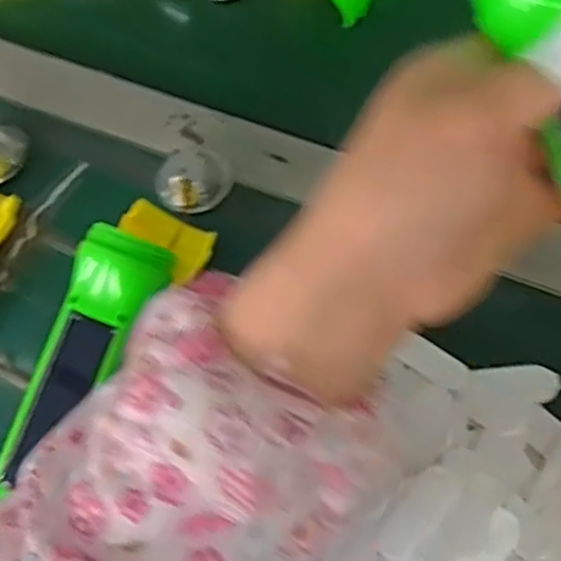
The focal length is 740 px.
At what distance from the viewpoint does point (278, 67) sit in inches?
20.82

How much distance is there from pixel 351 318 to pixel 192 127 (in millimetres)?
251

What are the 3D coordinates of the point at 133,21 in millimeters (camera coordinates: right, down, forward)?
(-103, -182, 510)

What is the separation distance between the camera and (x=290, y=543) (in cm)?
28.8

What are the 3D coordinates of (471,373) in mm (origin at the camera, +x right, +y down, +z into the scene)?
(98, 48, 378)

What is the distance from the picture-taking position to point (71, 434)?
0.30 m

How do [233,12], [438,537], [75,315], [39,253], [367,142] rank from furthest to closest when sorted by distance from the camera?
[233,12] > [39,253] > [75,315] > [438,537] > [367,142]

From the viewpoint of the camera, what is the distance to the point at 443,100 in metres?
0.22

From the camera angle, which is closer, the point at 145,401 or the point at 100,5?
the point at 145,401

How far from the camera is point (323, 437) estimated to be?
0.24 metres

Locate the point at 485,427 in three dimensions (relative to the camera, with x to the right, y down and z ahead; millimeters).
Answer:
(101, 72, 365)

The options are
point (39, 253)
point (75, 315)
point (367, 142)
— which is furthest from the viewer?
point (39, 253)

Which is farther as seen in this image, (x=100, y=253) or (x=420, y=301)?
(x=100, y=253)

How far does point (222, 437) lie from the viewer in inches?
8.98

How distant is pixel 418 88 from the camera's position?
22.9 centimetres

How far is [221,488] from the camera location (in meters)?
0.25

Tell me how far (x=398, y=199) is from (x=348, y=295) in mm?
34

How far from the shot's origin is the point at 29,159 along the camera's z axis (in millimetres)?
453

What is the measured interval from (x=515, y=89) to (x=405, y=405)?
19.5cm

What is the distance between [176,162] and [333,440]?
23.2cm

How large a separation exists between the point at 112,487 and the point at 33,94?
329 millimetres

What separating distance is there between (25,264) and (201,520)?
0.799 ft

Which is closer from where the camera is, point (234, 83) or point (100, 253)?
point (100, 253)
